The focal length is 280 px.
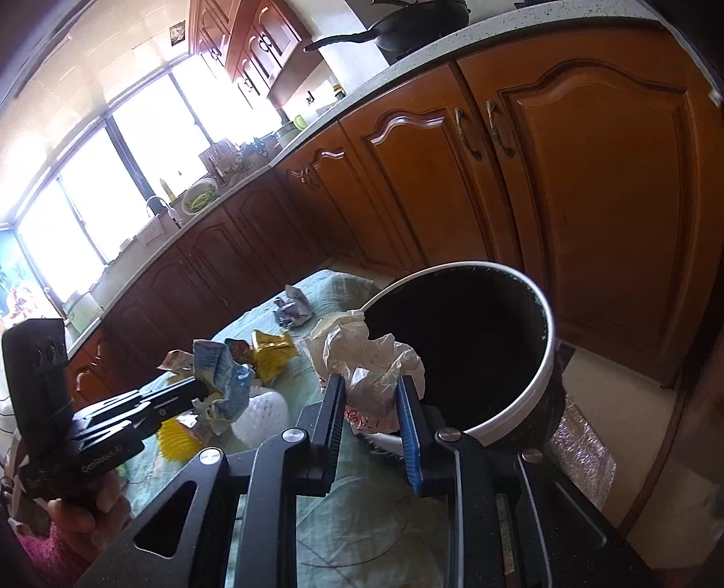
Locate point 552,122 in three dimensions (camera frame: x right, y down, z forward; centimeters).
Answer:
(29.3, -29.8, 29.1)

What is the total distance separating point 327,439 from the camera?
78 millimetres

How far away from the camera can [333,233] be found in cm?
141.9

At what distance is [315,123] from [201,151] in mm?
1589

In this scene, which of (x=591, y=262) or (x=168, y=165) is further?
(x=168, y=165)

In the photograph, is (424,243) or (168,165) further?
(168,165)

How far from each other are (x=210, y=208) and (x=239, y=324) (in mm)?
1037

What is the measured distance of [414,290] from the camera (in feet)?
1.036

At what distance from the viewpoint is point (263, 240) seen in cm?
153.9

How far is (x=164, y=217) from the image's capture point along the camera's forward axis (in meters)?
1.546

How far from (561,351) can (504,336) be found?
49.8 cm

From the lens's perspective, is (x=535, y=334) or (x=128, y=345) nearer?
(x=535, y=334)

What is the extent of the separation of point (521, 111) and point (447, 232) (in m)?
0.422

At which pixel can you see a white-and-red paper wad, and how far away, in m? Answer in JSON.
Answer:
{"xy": [366, 358], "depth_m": 0.131}

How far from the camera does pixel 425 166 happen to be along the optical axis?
1.974 feet

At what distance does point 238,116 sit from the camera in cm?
168.4

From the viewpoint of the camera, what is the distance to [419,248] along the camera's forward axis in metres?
0.903

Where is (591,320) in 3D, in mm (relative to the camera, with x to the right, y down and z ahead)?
(516, 23, 490)

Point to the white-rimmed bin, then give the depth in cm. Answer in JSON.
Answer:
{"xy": [549, 358], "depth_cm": 15.8}
